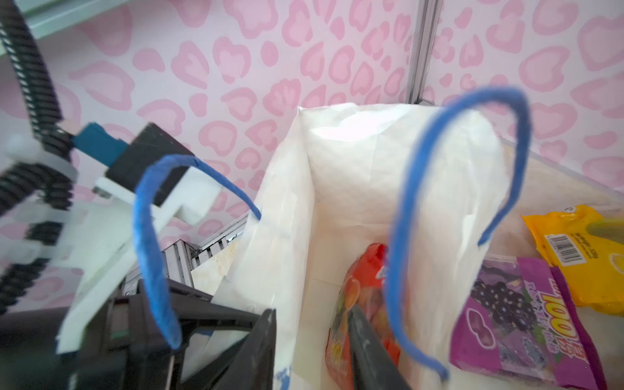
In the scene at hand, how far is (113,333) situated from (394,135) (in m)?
0.227

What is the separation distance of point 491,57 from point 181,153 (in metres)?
0.608

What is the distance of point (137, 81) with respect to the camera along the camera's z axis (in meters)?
0.315

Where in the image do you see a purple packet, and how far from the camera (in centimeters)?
[517,314], 26.6 centimeters

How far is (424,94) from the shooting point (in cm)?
62.6

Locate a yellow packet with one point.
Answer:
(581, 249)

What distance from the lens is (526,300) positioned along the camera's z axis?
272 mm

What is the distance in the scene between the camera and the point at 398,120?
0.203m

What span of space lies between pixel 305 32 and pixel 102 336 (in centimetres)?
46.0

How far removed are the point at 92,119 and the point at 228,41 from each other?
226 mm

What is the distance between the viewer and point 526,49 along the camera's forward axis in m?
0.399

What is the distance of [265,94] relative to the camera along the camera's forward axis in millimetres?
424

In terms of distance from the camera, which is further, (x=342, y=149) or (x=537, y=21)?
(x=537, y=21)

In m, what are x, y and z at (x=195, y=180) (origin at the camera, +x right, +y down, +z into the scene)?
(-0.062, -0.008, 0.118)

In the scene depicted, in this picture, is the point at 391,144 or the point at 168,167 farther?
the point at 391,144

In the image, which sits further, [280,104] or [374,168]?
[280,104]

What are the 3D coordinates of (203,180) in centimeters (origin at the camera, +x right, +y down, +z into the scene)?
(-5.9, -0.8, 12.1)

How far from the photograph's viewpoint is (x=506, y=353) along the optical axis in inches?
9.70

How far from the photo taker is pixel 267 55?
387 millimetres
